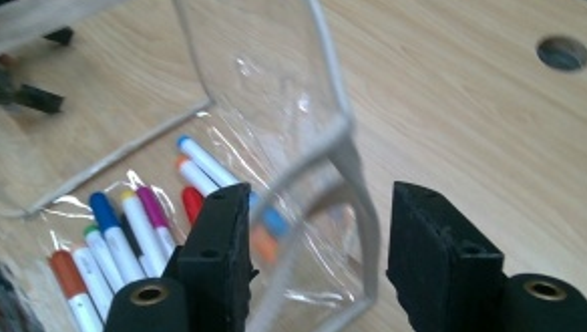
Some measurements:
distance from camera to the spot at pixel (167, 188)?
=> Approximately 388 millimetres
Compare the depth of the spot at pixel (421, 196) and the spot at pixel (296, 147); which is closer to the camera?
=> The spot at pixel (421, 196)
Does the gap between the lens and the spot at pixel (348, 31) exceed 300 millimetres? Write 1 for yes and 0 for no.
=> 1
